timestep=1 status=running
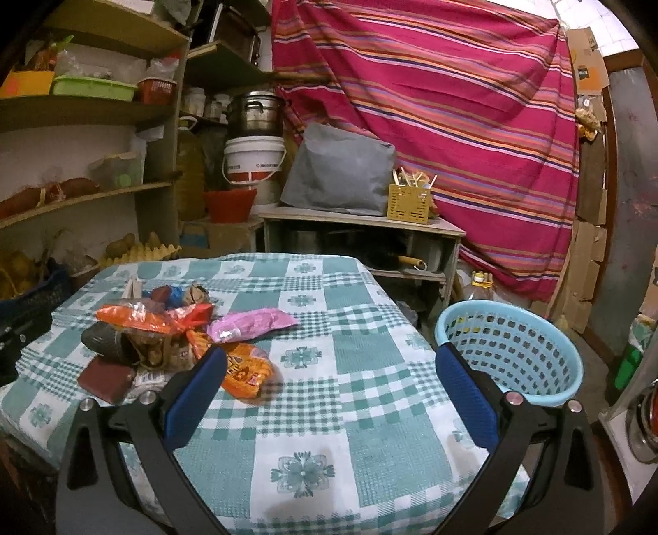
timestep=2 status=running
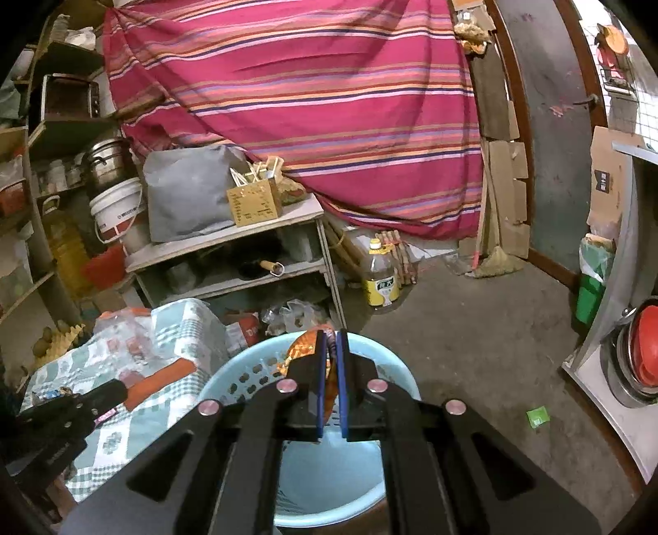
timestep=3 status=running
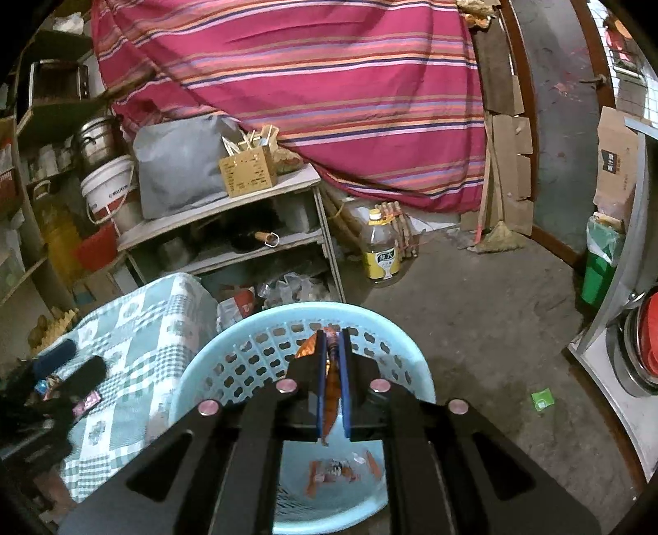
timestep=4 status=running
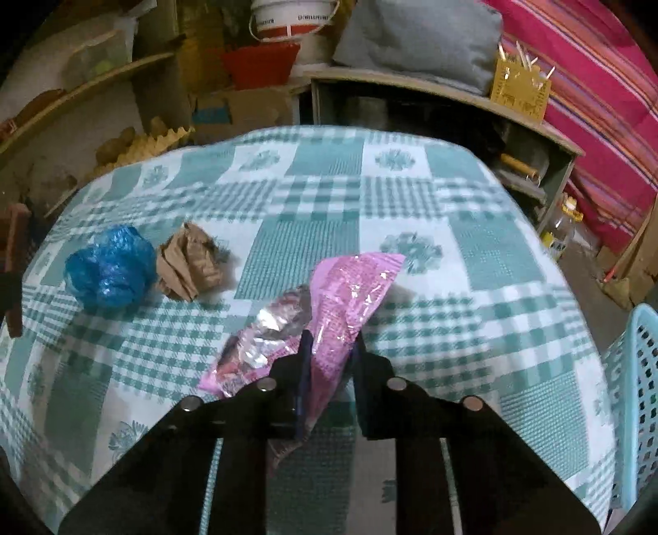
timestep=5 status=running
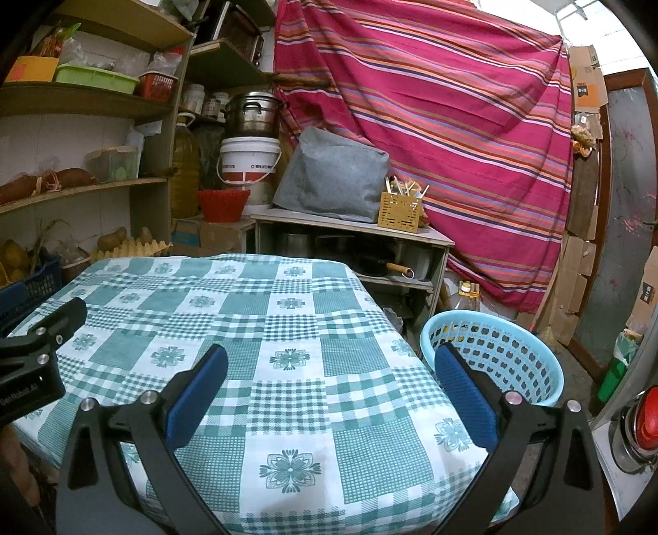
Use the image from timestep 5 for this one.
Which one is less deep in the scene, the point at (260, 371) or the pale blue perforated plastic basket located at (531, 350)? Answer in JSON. {"answer": "point at (260, 371)"}
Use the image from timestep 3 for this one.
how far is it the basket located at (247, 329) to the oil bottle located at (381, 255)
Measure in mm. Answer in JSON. {"answer_mm": 818}
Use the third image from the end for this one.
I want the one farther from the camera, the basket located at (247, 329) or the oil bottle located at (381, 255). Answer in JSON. {"answer": "oil bottle"}
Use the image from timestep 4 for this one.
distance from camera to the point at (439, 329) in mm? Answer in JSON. {"answer_mm": 139}
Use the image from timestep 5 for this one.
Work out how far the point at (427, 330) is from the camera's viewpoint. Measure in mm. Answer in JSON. {"answer_mm": 341}
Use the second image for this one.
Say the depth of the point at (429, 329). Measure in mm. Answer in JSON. {"answer_mm": 991}
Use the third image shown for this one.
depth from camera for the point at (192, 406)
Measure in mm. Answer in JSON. {"answer_mm": 210}
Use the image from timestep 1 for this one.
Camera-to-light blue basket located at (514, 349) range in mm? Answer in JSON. {"answer_mm": 368}
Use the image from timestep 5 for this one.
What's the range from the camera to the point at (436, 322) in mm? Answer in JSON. {"answer_mm": 377}
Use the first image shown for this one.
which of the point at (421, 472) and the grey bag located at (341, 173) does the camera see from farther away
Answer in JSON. {"answer": "grey bag located at (341, 173)"}
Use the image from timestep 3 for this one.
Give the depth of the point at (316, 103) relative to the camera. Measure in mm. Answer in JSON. {"answer_mm": 879}
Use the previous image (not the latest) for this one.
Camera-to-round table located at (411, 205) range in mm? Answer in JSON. {"answer_mm": 218}
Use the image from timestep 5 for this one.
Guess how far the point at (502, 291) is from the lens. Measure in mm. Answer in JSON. {"answer_mm": 1267}
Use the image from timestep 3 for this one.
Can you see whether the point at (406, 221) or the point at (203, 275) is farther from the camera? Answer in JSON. {"answer": "point at (406, 221)"}
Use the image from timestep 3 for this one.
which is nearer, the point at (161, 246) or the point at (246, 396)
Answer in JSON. {"answer": "point at (246, 396)"}
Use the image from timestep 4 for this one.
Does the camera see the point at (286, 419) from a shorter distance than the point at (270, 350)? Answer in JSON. {"answer": true}
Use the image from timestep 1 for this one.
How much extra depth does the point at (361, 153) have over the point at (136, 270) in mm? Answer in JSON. {"answer_mm": 383}
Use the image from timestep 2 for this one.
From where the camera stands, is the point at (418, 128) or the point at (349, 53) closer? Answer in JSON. {"answer": "point at (349, 53)"}
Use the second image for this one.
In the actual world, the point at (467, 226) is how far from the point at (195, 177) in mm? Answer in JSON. {"answer_mm": 1397}
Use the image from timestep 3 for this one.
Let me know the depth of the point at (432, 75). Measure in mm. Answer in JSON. {"answer_mm": 860}
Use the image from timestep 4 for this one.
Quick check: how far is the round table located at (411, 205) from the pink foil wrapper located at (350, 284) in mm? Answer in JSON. {"answer_mm": 132}
